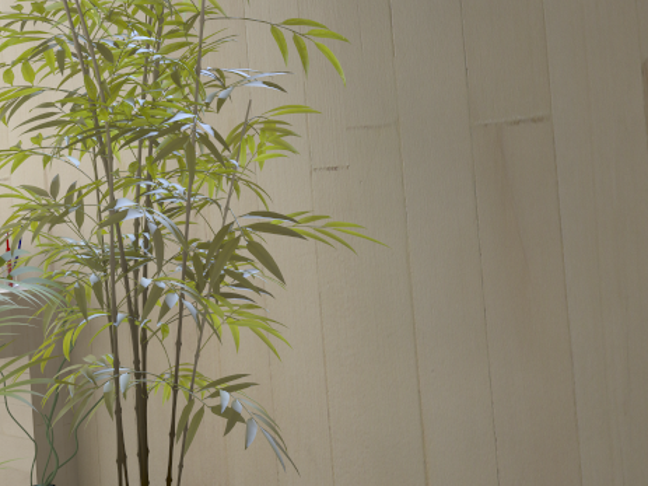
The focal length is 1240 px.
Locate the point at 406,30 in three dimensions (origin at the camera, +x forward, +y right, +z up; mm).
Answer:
(2479, 165, 426)

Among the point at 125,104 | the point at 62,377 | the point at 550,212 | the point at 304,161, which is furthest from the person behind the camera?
the point at 62,377

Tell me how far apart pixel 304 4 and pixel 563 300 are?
0.87m

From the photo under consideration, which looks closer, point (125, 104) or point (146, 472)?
point (125, 104)

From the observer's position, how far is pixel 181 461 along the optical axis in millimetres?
2304

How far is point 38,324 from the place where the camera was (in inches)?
133

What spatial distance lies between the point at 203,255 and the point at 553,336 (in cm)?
66

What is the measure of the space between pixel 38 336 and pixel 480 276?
57.9 inches

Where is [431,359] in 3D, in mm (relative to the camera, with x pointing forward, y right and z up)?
(2508, 211, -228)

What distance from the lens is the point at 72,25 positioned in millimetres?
2204

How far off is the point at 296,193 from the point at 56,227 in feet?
3.26

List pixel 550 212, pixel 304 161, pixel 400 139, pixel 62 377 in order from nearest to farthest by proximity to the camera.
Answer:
pixel 550 212
pixel 400 139
pixel 304 161
pixel 62 377

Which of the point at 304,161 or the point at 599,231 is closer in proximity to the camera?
the point at 599,231

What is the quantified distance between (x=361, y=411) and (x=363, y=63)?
729mm

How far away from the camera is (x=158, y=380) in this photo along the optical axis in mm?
2456

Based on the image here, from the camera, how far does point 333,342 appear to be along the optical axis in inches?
106

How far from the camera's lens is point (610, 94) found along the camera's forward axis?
217cm

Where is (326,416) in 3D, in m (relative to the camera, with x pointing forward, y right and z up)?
(2.73, 0.00, -0.38)

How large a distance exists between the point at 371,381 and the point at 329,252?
0.94ft

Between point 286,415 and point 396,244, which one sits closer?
point 396,244

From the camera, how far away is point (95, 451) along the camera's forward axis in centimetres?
339

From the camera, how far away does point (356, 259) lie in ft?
8.64

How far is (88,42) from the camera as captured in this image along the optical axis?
6.88 ft
